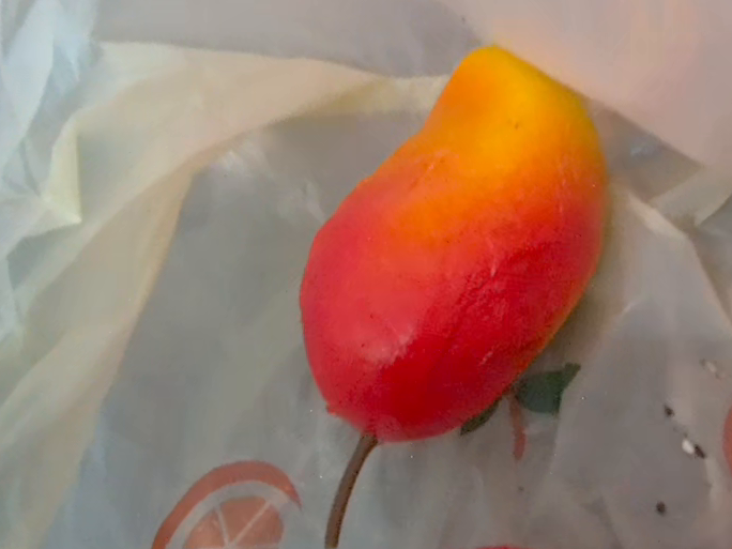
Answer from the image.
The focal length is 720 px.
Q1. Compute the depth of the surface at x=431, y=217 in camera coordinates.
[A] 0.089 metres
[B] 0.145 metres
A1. B

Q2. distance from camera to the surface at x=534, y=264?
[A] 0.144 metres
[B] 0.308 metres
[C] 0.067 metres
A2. A

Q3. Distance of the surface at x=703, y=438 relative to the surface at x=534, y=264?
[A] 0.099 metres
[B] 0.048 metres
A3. B

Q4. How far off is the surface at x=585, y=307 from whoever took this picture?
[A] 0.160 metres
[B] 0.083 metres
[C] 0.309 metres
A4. A

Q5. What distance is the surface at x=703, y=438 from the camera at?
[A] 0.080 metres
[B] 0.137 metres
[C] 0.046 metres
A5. B

